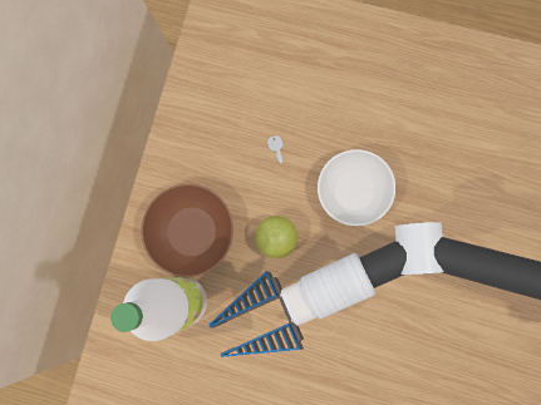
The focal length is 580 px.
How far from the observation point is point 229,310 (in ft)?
2.439

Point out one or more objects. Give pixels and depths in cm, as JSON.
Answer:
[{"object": "bowl", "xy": [357, 187], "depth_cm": 89.4}, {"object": "bottle", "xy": [160, 307], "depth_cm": 66.6}]

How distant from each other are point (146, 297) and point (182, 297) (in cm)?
6.7

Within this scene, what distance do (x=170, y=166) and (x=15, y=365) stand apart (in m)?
0.508

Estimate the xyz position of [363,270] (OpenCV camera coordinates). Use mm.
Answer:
(110, 81, 698)

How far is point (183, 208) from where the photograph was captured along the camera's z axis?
0.903 meters

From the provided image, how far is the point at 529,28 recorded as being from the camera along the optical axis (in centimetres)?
175.0

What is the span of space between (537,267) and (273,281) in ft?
0.994

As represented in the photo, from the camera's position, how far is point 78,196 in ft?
3.748

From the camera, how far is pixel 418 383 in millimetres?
861

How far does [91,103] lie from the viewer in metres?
1.086

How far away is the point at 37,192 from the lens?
0.969 meters

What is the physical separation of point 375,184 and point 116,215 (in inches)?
28.86

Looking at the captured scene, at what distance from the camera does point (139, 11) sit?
1201mm

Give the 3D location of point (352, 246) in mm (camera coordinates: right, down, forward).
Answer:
(123, 67, 888)
